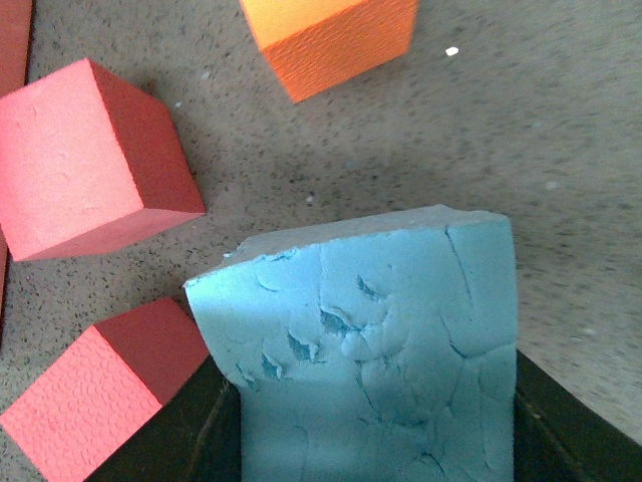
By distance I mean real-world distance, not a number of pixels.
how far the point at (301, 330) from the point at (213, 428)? 2.1cm
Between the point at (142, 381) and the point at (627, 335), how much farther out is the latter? 3.3cm
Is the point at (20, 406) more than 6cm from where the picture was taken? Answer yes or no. Yes
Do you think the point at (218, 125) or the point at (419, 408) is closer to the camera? The point at (419, 408)
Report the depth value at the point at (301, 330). 7.2cm
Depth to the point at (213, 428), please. 6.3cm
